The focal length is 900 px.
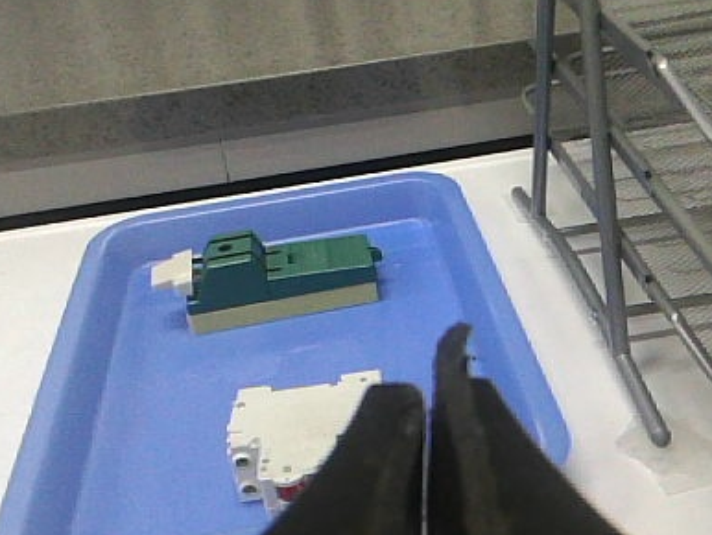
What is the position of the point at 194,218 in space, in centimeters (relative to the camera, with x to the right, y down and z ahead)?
(-11.5, -3.5, 66.0)

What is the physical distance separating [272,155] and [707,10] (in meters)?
0.363

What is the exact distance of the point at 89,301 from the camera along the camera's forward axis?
58.4 cm

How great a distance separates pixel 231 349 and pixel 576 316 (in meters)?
0.211

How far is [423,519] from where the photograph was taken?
0.104m

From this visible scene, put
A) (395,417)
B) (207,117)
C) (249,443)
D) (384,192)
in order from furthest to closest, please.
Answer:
(207,117) → (384,192) → (249,443) → (395,417)

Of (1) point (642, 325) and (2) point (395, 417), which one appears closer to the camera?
(2) point (395, 417)

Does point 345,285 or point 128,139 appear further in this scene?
point 128,139

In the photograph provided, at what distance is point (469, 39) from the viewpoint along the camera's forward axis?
0.713 metres

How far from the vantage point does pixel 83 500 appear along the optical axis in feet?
1.540

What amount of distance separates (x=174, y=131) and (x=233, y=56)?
85 millimetres

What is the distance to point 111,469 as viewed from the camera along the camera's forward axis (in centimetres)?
48.7

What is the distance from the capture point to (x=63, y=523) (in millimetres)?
452

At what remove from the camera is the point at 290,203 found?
2.166 feet

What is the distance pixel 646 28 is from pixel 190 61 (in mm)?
398

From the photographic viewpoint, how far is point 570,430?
18.29 inches

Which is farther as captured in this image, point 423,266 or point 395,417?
point 423,266

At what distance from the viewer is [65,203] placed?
0.751 meters

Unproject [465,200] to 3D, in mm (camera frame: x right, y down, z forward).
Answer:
(77, -47, 630)

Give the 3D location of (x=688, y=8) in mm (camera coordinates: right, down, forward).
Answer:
(195, -152, 514)

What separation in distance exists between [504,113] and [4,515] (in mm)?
477

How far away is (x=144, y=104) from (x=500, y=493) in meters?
0.659

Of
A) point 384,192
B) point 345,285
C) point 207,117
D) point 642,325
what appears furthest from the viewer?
point 207,117
